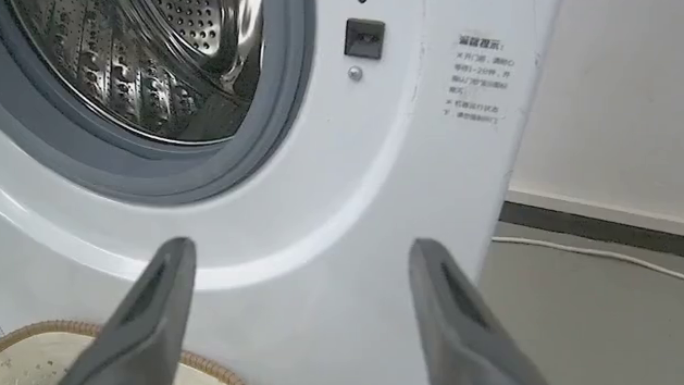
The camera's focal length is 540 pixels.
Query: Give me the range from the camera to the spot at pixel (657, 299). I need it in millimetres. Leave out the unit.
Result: 774
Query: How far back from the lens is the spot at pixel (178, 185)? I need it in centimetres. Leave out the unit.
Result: 43.1
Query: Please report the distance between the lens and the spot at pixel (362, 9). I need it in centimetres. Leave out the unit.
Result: 33.8
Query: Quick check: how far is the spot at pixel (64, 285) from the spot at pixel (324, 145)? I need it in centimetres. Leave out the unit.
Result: 31.2
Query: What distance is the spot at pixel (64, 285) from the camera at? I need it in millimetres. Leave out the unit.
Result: 499
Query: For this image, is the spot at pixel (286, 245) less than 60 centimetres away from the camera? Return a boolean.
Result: true
